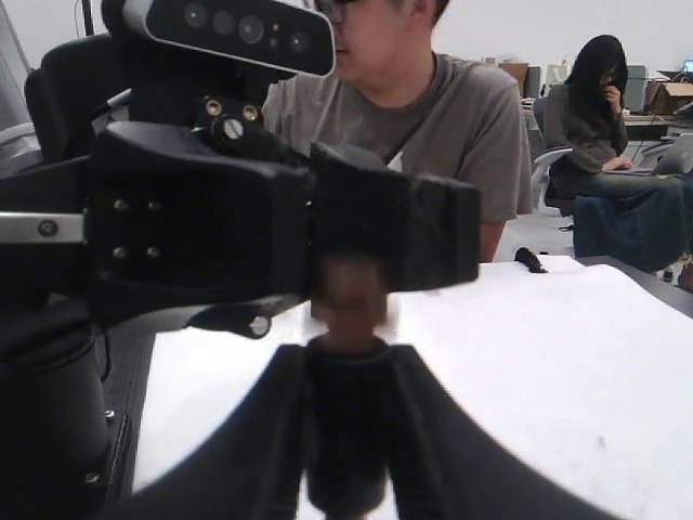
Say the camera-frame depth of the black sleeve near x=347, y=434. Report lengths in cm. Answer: 10.8
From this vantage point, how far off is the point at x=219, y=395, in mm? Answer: 474
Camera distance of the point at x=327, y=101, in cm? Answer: 72.1
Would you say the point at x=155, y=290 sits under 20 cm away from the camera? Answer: Yes
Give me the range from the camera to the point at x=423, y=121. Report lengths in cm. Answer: 69.7
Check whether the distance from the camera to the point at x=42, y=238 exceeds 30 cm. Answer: No
